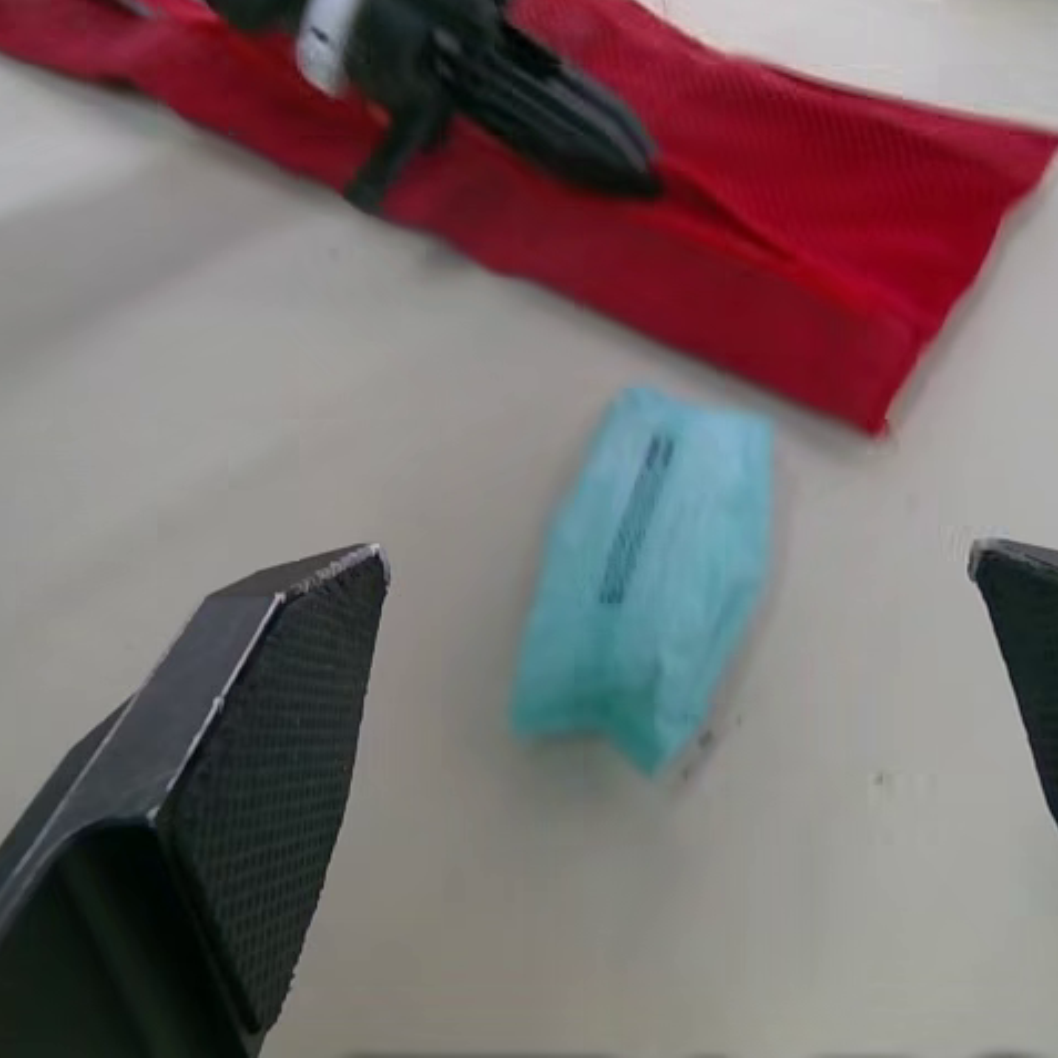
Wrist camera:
Hey, how wide's the teal packet @ (648, 571), in cm? Round it. Just the number.

5

What's the range from the camera to the teal packet @ (648, 571), in cm? Round it. Just the number.

19

